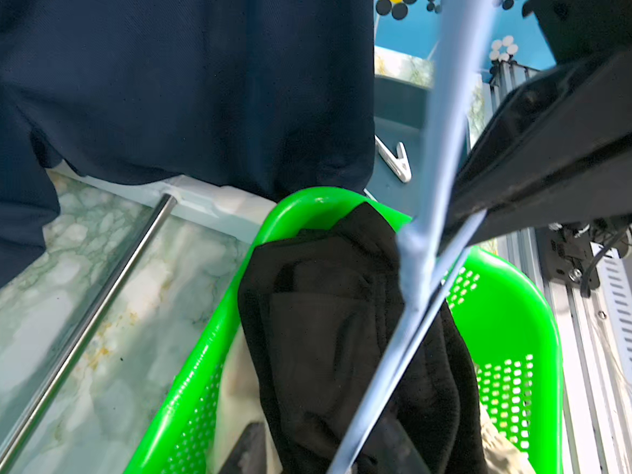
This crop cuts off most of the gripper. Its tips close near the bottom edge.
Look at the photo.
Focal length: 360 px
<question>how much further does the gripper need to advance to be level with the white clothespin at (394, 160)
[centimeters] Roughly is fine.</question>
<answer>42 centimeters.</answer>
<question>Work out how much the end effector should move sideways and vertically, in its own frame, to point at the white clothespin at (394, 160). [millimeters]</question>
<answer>107 millimeters to the right and 50 millimeters down.</answer>
